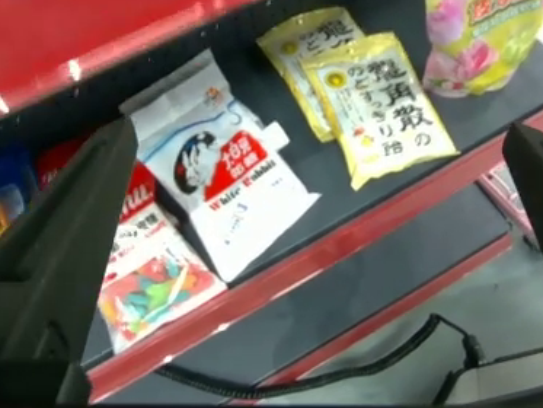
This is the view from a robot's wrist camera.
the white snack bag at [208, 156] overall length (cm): 21
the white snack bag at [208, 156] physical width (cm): 12
